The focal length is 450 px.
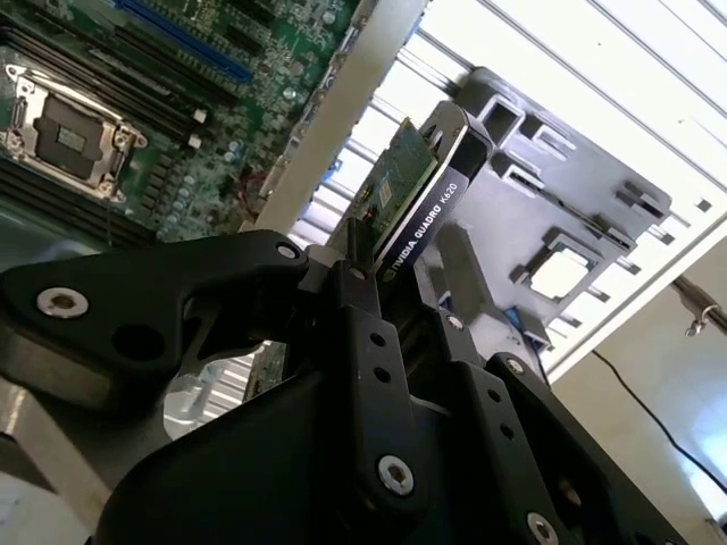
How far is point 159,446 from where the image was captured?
0.212ft

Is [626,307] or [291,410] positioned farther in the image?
[626,307]

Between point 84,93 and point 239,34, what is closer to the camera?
point 239,34

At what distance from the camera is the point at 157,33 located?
1.008ft

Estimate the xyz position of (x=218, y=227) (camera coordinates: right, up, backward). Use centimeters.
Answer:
(-12.5, 3.8, -38.9)

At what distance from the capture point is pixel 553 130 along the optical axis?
13.20 inches

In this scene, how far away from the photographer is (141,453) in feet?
0.20

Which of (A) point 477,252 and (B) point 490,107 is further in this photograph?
(A) point 477,252

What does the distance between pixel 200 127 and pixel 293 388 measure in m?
0.31

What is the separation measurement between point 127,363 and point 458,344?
0.07 m

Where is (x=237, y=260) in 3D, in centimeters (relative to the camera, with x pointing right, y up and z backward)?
(-2.6, 0.2, -9.4)

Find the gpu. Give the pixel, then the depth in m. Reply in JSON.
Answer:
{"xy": [417, 200], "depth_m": 0.126}

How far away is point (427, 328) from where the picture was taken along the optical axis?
0.389 feet

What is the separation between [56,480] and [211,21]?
1.051ft

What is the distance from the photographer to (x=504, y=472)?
0.233ft

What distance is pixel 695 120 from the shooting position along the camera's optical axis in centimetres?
35.9

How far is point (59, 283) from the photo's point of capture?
6.7 centimetres

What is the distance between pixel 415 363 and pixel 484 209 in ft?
1.00
